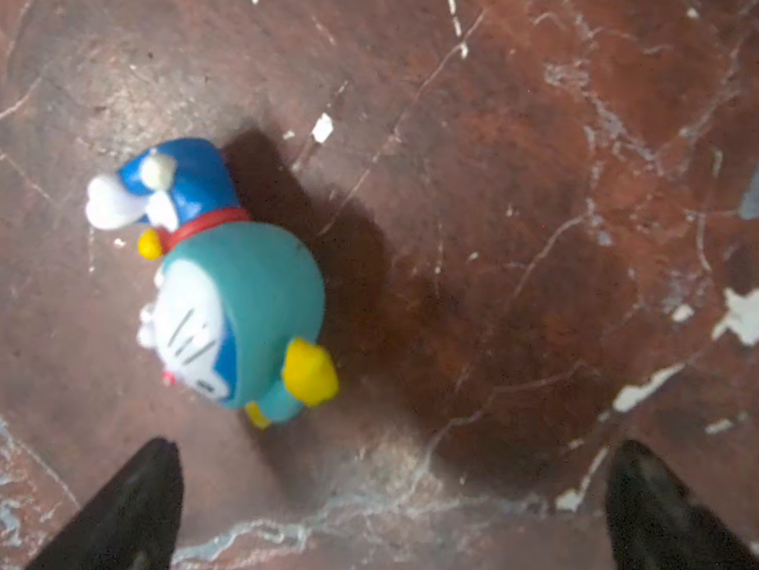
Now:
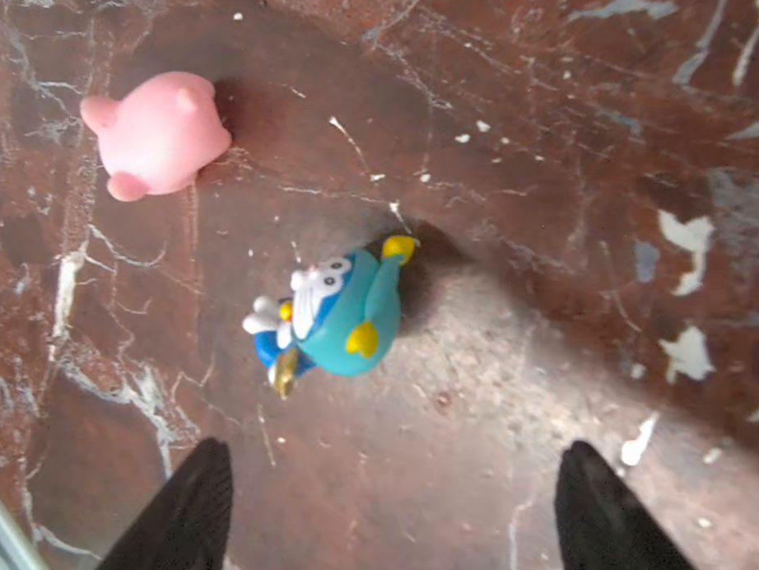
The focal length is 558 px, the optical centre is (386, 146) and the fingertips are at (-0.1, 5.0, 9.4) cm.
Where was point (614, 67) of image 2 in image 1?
out of view
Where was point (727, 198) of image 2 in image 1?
out of view
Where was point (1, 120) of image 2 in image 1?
out of view
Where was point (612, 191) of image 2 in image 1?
out of view
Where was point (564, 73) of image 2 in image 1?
out of view
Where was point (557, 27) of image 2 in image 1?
out of view
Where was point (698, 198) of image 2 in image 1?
out of view
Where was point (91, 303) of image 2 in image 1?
out of view
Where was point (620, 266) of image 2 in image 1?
[725, 189]
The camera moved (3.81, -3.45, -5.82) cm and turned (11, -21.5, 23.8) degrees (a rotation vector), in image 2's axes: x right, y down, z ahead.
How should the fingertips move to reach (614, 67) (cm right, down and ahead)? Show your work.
Same point in image 1: out of view, so can't triangulate
Estimated depth ≈ 12.7 cm
Right of the camera = (x − centre x) × depth / focal length = (614 − 386) × 12.7 / 558 = 5.2 cm
Down from the camera = (y − centre y) × depth / focal length = (67 − 146) × 12.7 / 558 = -1.8 cm
Offset = (right, down, depth) − fingertips = (5.2, -1.8, 12.7) − (-0.1, 5.0, 9.4) = (5.3, -6.8, 3.3) cm
Is that point where the fingertips would close? no
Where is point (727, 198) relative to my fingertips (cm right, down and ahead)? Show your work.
Same point in image 1: out of view, so can't triangulate
Estimated depth ≈ 11.7 cm
Right of the camera = (x − centre x) × depth / focal length = (727 − 386) × 11.7 / 558 = 7.1 cm
Down from the camera = (y − centre y) × depth / focal length = (198 − 146) × 11.7 / 558 = 1.1 cm
Offset = (right, down, depth) − fingertips = (7.1, 1.1, 11.7) − (-0.1, 5.0, 9.4) = (7.2, -3.9, 2.3) cm
Is that point where the fingertips would close? no
